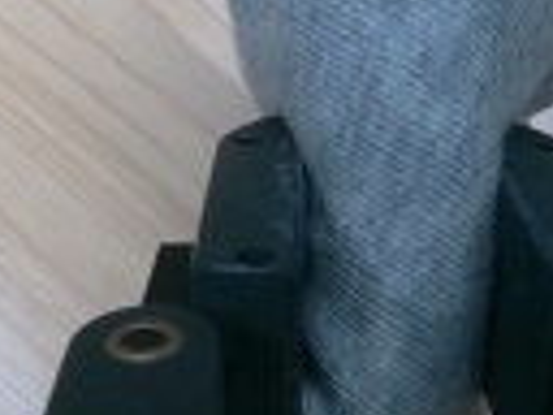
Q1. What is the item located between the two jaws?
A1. A piece of grey-blue fabric

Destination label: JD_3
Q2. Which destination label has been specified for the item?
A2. JD_3

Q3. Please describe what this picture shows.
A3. A dark gripper has its jaws on either side of a piece of grey-blue knitted-looking fabric, above a pale surface with a wood-grain pattern.

Q4. What's the camera depth reading for point <546, 300>? Tell me briefly.
A4. 8 cm.

Q5. The rolled grey sock seen at <399, 36> further away than point <200, 28>? Yes or no?
A5. no

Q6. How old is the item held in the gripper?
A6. The photo cannot show its age.

